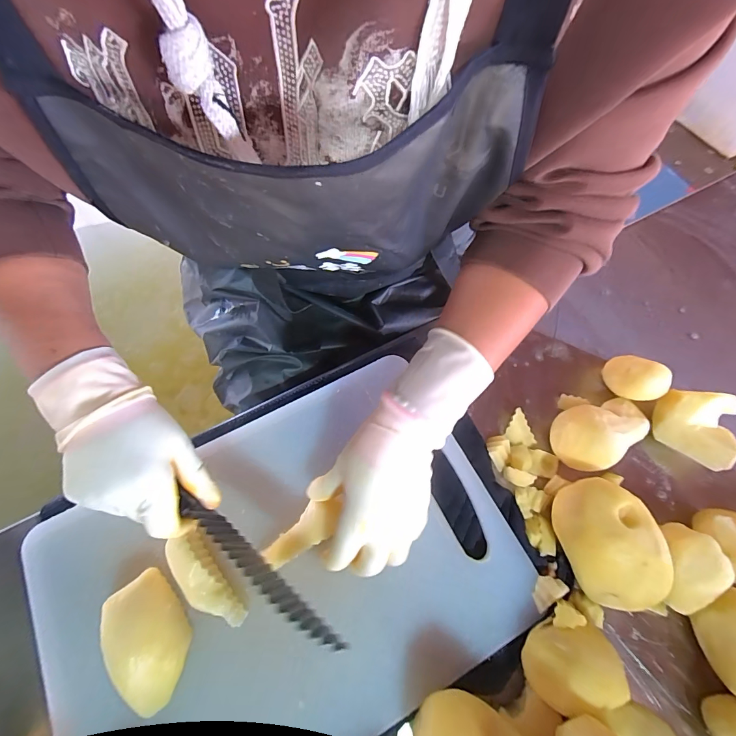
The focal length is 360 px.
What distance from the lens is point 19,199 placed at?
10.30 inches

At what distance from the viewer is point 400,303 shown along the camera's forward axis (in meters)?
0.443

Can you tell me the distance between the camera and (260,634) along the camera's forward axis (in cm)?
29.9

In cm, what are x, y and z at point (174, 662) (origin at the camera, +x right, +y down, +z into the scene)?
(-14.7, 22.3, 27.7)

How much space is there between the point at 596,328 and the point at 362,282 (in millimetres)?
287

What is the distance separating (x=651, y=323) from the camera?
44.0 cm

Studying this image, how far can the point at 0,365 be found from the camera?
782 mm

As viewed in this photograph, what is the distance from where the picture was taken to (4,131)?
187 millimetres

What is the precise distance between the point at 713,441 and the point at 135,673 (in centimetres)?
54.3

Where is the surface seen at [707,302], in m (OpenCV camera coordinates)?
(0.424, -0.082, 0.450)

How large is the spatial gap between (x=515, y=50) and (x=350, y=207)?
3.76 inches

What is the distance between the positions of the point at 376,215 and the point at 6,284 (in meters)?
0.262

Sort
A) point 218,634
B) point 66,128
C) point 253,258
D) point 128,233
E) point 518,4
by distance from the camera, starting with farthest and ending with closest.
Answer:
point 128,233
point 218,634
point 253,258
point 66,128
point 518,4

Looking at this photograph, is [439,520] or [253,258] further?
[439,520]

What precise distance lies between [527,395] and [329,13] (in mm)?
363

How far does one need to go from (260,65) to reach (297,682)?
40.9cm

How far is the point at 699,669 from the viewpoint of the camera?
31.0 centimetres

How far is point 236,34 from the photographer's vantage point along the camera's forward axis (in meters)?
0.164

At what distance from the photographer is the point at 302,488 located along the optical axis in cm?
34.5

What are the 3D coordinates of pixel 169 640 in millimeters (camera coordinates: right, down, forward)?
(-152, 209, 280)

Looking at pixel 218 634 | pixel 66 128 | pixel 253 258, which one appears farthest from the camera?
pixel 218 634

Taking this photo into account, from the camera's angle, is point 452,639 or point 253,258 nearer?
point 253,258

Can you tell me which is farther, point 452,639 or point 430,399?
point 452,639
